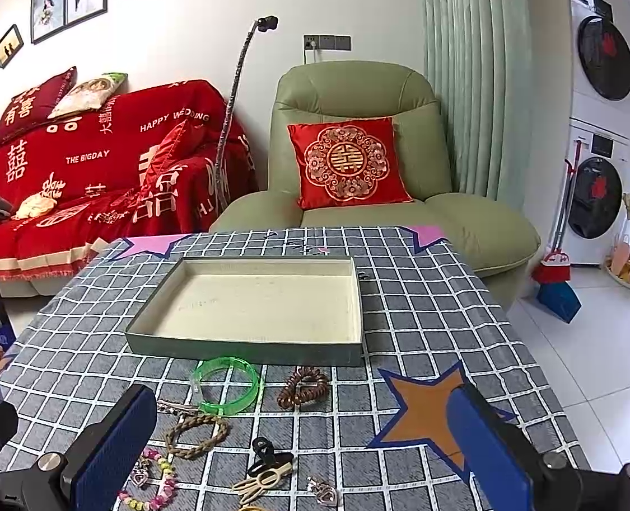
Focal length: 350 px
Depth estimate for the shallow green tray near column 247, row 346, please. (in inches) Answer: 14 in
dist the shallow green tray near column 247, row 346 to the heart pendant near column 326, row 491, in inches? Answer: 7 in
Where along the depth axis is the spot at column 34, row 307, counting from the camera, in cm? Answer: 133 cm
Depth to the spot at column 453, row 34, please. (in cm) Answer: 124 cm
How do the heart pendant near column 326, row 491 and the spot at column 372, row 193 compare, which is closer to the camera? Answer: the heart pendant near column 326, row 491
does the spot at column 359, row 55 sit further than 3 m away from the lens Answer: nope
